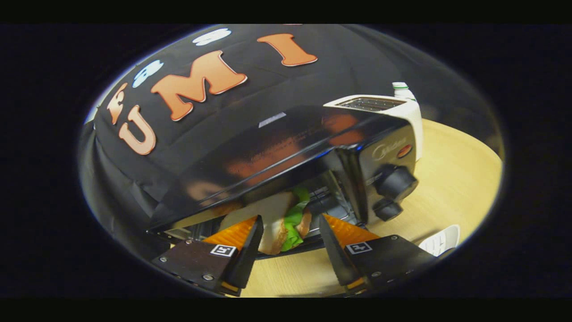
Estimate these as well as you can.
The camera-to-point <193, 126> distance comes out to 47.2 centimetres.
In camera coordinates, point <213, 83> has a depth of 39.2 centimetres.
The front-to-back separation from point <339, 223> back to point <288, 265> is 7.7 centimetres.
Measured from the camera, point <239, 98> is 45.5 centimetres away.
